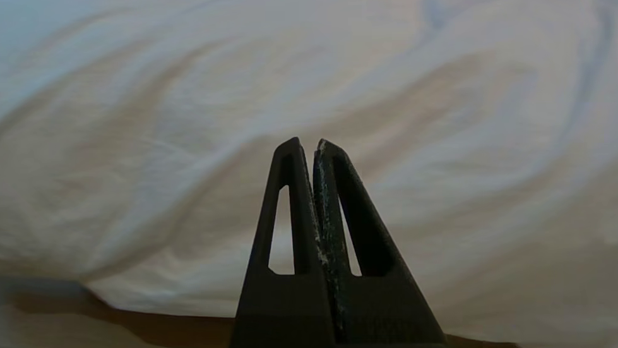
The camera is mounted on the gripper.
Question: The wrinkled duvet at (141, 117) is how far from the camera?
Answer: approximately 451 mm

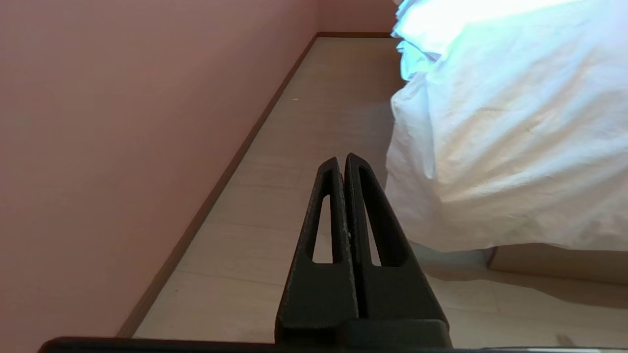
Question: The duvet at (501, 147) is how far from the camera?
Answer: approximately 507 mm

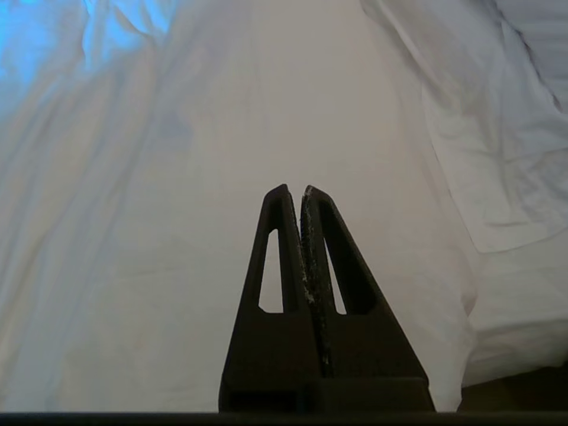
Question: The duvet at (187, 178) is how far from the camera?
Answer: approximately 409 mm

